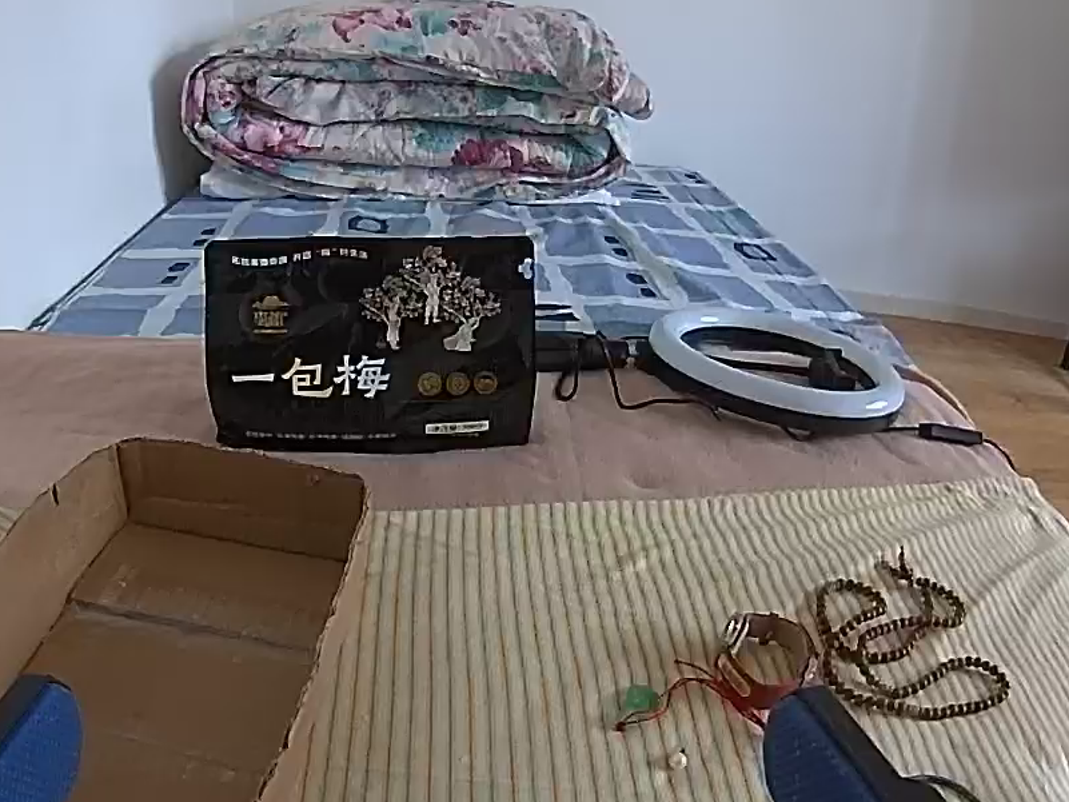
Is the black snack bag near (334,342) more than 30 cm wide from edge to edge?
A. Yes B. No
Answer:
B
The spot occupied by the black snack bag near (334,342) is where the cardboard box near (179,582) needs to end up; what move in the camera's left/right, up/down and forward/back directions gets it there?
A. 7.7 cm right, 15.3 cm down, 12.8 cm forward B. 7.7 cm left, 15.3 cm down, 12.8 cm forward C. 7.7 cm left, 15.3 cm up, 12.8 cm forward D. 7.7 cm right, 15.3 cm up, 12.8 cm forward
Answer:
D
